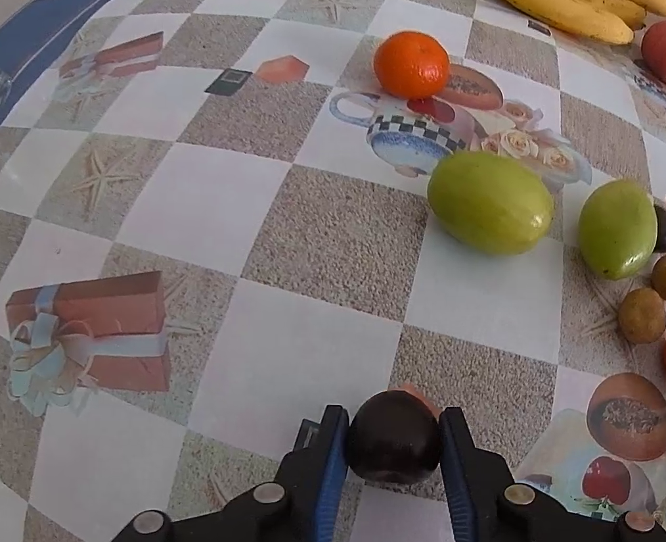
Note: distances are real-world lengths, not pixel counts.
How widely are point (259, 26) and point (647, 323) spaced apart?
28.0cm

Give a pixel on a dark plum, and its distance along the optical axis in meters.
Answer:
[395, 448], 0.098 meters

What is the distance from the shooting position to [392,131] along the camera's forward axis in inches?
7.54

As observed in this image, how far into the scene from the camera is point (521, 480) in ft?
0.39

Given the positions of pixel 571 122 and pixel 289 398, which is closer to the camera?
pixel 289 398

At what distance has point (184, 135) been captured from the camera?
0.19 m

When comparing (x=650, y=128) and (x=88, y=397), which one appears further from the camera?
(x=650, y=128)

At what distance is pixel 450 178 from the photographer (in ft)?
0.47

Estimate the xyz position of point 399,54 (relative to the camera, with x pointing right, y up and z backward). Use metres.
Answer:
(0.029, 0.109, -0.179)

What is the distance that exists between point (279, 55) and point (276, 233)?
0.422 ft

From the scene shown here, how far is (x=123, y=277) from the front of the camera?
15.6 centimetres

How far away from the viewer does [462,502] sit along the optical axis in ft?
0.24

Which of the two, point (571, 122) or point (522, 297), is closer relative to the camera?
point (522, 297)

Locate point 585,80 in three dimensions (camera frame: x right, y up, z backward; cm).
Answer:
(17.1, 14.1, -22.2)

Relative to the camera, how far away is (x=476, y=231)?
142 millimetres

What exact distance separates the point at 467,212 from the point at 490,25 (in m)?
0.20

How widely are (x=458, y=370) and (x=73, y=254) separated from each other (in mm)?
176

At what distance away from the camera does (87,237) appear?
0.542 feet
